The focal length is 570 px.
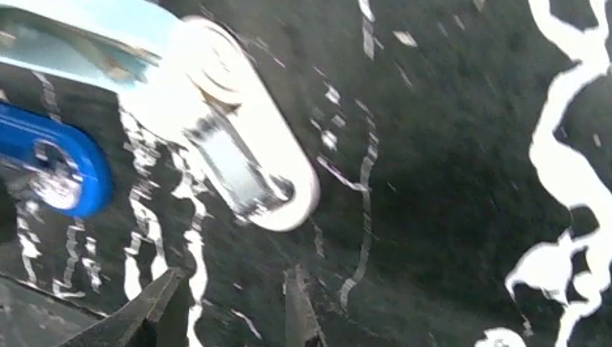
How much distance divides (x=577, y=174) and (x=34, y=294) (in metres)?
0.244

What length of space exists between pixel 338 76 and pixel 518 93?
0.155 ft

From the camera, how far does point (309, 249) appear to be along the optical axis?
186 millimetres

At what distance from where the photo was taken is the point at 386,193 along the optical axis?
16.8 cm

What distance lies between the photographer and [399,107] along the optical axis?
6.20 inches

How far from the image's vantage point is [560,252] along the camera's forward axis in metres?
0.153

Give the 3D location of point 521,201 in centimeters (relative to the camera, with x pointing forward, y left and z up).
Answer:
(15.2, -5.6, -0.8)

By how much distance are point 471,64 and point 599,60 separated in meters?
0.028

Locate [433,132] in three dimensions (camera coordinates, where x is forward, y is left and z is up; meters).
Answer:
(0.156, -0.034, 0.011)

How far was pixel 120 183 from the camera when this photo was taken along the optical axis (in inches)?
8.41

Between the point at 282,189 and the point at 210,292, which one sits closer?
the point at 282,189

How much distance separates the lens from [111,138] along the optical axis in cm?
20.7

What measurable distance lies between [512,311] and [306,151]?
7.6cm

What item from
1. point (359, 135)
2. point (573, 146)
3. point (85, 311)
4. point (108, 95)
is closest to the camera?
point (573, 146)

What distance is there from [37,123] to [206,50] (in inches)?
3.35

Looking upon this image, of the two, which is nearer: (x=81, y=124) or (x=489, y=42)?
(x=489, y=42)

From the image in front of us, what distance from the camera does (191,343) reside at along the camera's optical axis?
0.751ft

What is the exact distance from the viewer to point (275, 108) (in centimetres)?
17.3

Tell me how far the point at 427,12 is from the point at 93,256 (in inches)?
6.66

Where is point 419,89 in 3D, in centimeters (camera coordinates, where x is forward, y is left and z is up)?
(15.4, -3.0, 2.2)

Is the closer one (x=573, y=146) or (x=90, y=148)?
(x=573, y=146)

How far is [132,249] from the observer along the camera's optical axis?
0.224 metres

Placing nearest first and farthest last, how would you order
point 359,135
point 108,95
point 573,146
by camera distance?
point 573,146, point 359,135, point 108,95
